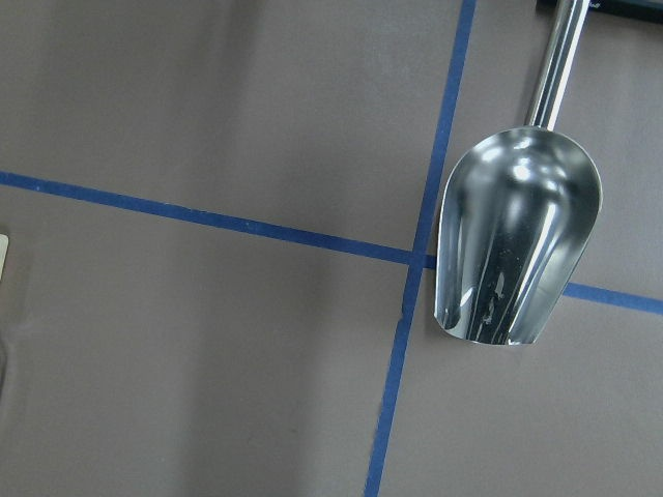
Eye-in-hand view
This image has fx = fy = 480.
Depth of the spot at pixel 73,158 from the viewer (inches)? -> ~14.2 in
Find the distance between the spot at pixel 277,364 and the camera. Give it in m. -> ~0.348 m
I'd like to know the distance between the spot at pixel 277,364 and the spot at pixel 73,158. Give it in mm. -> ~218 mm
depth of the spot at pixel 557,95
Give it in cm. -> ~30.0 cm
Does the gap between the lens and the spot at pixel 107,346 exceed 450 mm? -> nope
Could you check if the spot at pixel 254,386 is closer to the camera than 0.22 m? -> nope
